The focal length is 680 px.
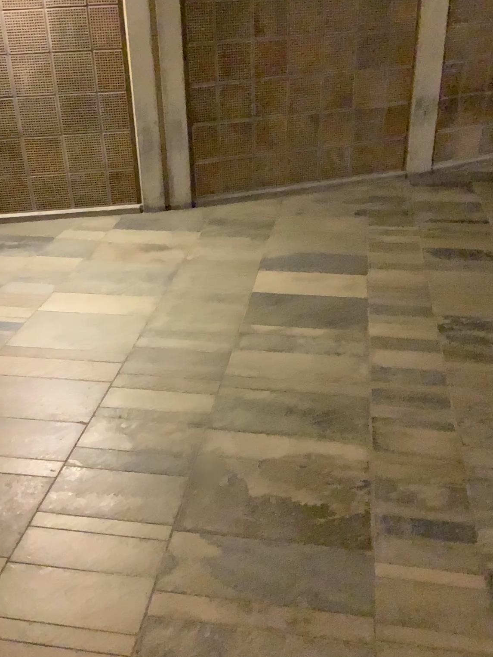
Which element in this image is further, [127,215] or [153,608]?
[127,215]

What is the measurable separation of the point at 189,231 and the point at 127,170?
662mm

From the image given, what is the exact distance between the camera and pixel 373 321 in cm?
327

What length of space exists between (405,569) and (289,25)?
365 cm

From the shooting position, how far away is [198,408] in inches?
106

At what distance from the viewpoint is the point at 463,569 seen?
1975 mm

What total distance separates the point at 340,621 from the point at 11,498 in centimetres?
112

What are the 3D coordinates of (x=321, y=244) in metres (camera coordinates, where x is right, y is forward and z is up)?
(0.46, 4.14, 0.51)

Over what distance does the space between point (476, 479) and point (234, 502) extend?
2.63 feet

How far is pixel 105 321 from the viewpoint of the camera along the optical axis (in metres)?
3.33

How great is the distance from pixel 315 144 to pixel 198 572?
363 centimetres

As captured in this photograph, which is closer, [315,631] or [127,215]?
[315,631]

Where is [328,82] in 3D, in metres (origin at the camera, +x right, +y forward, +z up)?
(0.57, 4.71, 1.71)

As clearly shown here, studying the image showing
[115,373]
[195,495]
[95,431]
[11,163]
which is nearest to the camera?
[195,495]

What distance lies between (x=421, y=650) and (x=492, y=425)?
1022 mm

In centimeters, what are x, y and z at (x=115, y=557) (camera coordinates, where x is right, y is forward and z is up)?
(-39, 203, -67)

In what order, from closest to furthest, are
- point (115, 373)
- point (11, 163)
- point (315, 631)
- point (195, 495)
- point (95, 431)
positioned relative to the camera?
point (315, 631) → point (195, 495) → point (95, 431) → point (115, 373) → point (11, 163)

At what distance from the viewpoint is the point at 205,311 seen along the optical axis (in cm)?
340

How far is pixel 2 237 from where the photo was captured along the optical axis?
4.32 metres

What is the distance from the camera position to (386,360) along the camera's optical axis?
2963 millimetres

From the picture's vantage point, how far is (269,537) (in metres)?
2.09

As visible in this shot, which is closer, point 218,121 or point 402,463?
point 402,463

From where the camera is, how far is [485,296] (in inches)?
137
